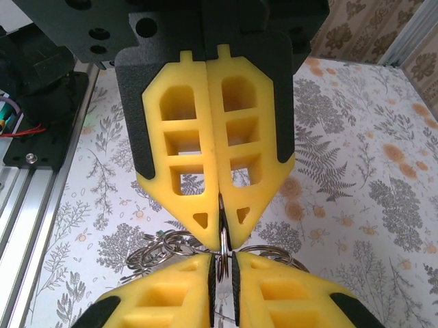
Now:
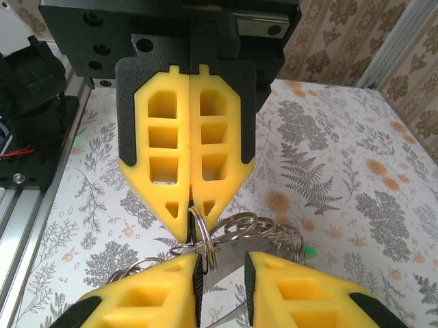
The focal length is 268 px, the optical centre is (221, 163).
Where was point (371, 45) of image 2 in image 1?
[398, 18]
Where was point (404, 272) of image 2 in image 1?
[414, 262]
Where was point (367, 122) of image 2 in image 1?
[387, 104]
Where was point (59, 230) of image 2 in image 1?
[72, 211]
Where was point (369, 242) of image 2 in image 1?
[381, 231]
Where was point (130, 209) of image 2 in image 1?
[141, 191]
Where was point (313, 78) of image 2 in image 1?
[332, 54]
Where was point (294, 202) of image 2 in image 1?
[306, 188]
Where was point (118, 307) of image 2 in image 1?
on the gripper
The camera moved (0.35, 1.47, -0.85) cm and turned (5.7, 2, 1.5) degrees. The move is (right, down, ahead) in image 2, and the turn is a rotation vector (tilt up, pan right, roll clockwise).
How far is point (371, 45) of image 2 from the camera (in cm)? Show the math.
Match in image 1: (398, 18)
Lens distortion: small
Without the rotation = (398, 18) rotated by (-5.7, -2, -1.5) degrees = (374, 49)
Parallax in y = 49 - 45 = 4 px, too small to triangulate
Depth ≈ 70.7 cm
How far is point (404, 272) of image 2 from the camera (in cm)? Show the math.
Match in image 1: (414, 262)
Lens distortion: small
Without the rotation = (414, 262) rotated by (-5.7, -2, -1.5) degrees = (411, 285)
Parallax in y = 285 - 272 = 13 px
Pixels from centre = 285 - 163 = 122 px
Depth = (focal length * move down - pixels from centre * move ahead) / parallax = (268 * 1.47 - 122 * (-0.85)) / 13 = (393.96 - (-103.7)) / 13 = 497.66 / 13 = 38.3 cm
